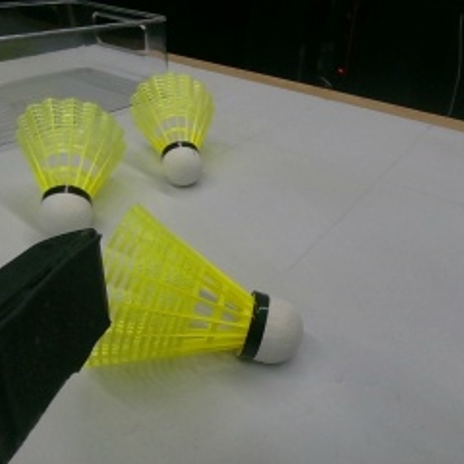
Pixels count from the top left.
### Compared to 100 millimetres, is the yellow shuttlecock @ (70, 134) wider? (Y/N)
N

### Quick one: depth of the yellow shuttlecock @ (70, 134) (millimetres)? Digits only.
243

